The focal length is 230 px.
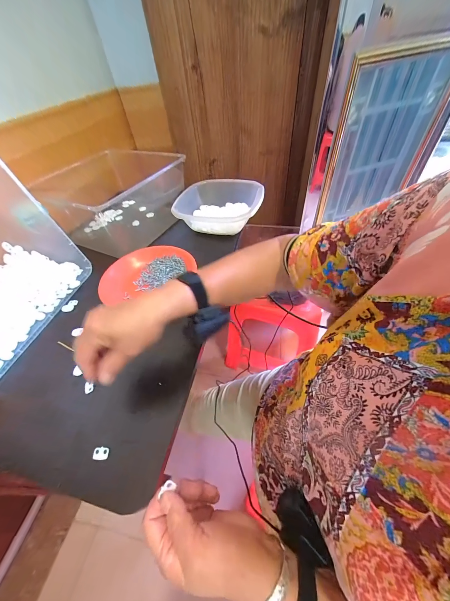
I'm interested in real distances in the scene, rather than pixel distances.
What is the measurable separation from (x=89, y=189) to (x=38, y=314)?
0.494 m

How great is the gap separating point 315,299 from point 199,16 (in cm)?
66.7

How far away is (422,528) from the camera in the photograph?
0.146 m

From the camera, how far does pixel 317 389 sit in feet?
0.763

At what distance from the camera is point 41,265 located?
501 millimetres

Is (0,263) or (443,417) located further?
(0,263)

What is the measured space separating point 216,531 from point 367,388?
184mm

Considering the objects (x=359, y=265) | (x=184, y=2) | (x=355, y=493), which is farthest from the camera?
(x=184, y=2)

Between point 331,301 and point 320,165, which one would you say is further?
point 320,165

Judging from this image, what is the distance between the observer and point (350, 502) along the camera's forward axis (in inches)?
7.11

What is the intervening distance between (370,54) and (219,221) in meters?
0.514

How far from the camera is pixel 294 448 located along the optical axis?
27.5 centimetres

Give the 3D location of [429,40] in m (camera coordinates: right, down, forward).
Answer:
(0.510, -0.649, 0.573)

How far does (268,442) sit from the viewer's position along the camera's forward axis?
1.089 ft

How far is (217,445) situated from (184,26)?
1.154 metres

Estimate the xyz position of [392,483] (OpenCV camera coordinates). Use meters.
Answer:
(0.122, 0.134, 0.164)

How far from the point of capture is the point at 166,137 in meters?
0.862

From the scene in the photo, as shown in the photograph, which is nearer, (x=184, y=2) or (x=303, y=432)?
(x=303, y=432)

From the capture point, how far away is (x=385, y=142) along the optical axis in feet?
2.397

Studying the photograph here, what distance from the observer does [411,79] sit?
0.613m

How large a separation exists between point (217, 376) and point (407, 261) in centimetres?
104.0

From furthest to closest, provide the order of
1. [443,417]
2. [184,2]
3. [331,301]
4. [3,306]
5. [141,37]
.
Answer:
[141,37] → [184,2] → [3,306] → [331,301] → [443,417]

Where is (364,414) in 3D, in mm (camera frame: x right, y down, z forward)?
(120, 98, 193)
